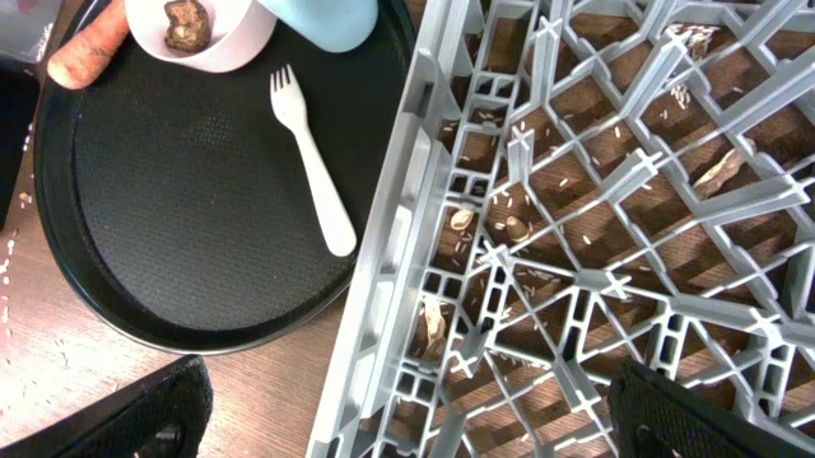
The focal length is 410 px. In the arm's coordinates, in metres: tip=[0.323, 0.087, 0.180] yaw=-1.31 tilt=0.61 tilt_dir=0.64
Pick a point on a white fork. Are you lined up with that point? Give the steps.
White fork: pixel (287, 96)
Spot straight below the gripper: (473, 317)
Offset right in the image ≈ -0.137 m
Offset up in the image ≈ 0.163 m
Image right, in the arm's axes = (cos(yaw), sin(yaw)) = (cos(-1.31), sin(-1.31)) = (0.258, -0.966)
Image up, in the arm's axes = (-sin(yaw), cos(yaw)) = (0.966, 0.258)
Move = offset right × image right + offset up × image up = -0.137 × (0.258, -0.966) + 0.163 × (0.966, 0.258) = (0.122, 0.174) m
Goal = tip + move = (0.323, 0.087) + (0.122, 0.174) = (0.445, 0.261) m
Distance to move = √(0.122² + 0.174²) = 0.213 m
Lined up (within 0.02 m)? 0.213 ≥ 0.02, so no
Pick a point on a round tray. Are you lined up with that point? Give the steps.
Round tray: pixel (196, 261)
Spot straight below the gripper: (473, 317)
Offset right in the image ≈ -0.221 m
Offset up in the image ≈ 0.038 m
Image right, in the arm's axes = (cos(yaw), sin(yaw)) = (cos(-1.31), sin(-1.31)) = (0.258, -0.966)
Image up, in the arm's axes = (-sin(yaw), cos(yaw)) = (0.966, 0.258)
Move = offset right × image right + offset up × image up = -0.221 × (0.258, -0.966) + 0.038 × (0.966, 0.258) = (-0.020, 0.223) m
Goal = tip + move = (0.323, 0.087) + (-0.020, 0.223) = (0.303, 0.310) m
Distance to move = √((-0.020)² + 0.223²) = 0.224 m
Lined up (within 0.02 m)? 0.224 ≥ 0.02, so no
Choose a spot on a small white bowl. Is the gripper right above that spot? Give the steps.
Small white bowl: pixel (242, 19)
Spot straight below the gripper: (473, 317)
Offset right in the image ≈ -0.157 m
Offset up in the image ≈ 0.208 m
Image right, in the arm's axes = (cos(yaw), sin(yaw)) = (cos(-1.31), sin(-1.31)) = (0.258, -0.966)
Image up, in the arm's axes = (-sin(yaw), cos(yaw)) = (0.966, 0.258)
Move = offset right × image right + offset up × image up = -0.157 × (0.258, -0.966) + 0.208 × (0.966, 0.258) = (0.160, 0.205) m
Goal = tip + move = (0.323, 0.087) + (0.160, 0.205) = (0.483, 0.292) m
Distance to move = √(0.160² + 0.205²) = 0.260 m
Lined up (within 0.02 m)? 0.260 ≥ 0.02, so no
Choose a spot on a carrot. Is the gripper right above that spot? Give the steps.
Carrot: pixel (78, 62)
Spot straight below the gripper: (473, 317)
Offset right in the image ≈ -0.336 m
Offset up in the image ≈ 0.211 m
Image right, in the arm's axes = (cos(yaw), sin(yaw)) = (cos(-1.31), sin(-1.31)) = (0.258, -0.966)
Image up, in the arm's axes = (-sin(yaw), cos(yaw)) = (0.966, 0.258)
Move = offset right × image right + offset up × image up = -0.336 × (0.258, -0.966) + 0.211 × (0.966, 0.258) = (0.117, 0.379) m
Goal = tip + move = (0.323, 0.087) + (0.117, 0.379) = (0.440, 0.466) m
Distance to move = √(0.117² + 0.379²) = 0.397 m
Lined up (within 0.02 m)? 0.397 ≥ 0.02, so no
